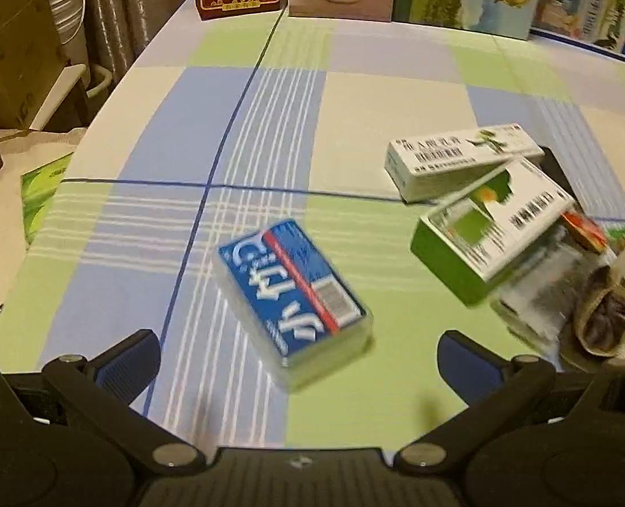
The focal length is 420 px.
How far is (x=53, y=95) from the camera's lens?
97.3 cm

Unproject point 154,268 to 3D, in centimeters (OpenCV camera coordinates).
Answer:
(-9.9, 1.0, 25.5)

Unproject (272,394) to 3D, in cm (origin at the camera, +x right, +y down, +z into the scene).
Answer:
(-2.0, 7.3, 21.1)

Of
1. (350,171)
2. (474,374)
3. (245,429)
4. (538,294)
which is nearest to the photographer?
(474,374)

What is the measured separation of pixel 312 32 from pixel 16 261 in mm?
557

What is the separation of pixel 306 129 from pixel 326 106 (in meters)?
0.039

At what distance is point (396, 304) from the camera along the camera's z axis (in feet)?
0.808

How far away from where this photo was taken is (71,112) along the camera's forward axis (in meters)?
1.088

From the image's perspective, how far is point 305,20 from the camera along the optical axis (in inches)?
18.69

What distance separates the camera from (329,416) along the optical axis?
8.05 inches

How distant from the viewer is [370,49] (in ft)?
1.420

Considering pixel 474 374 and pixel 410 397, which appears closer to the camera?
pixel 474 374

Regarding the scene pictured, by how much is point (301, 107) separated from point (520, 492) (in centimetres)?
35.4

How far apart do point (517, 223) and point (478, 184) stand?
39 mm

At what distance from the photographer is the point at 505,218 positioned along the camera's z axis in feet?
0.818

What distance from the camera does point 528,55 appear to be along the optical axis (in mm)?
460

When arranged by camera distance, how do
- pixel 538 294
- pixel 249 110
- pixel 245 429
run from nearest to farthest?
pixel 245 429
pixel 538 294
pixel 249 110

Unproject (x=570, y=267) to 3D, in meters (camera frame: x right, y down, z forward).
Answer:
(0.164, 0.011, 0.236)

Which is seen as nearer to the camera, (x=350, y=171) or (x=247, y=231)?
(x=247, y=231)

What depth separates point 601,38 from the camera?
48.5 centimetres

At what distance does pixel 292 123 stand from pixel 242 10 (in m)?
0.249

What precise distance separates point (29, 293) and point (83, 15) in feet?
4.218

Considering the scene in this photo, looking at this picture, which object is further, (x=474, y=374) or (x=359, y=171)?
(x=359, y=171)
